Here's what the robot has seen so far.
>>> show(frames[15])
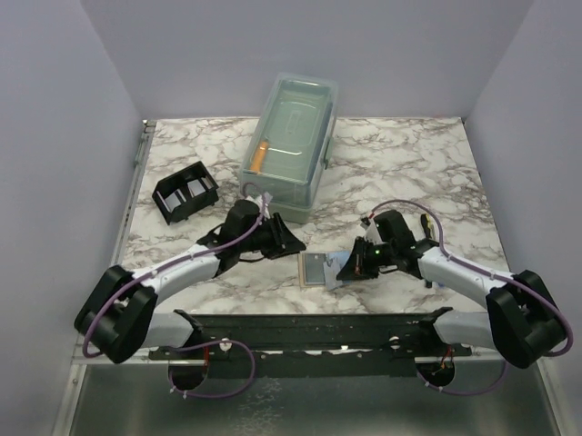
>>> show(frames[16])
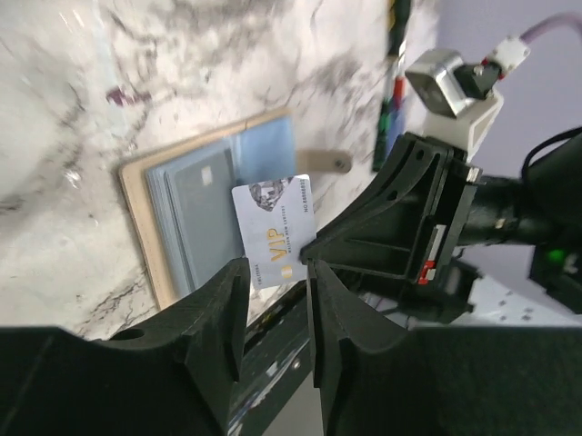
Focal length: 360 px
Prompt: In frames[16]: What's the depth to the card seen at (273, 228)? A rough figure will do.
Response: About 26 cm from the camera.

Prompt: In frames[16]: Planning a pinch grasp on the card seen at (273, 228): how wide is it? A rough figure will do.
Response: Somewhere near 5 cm.

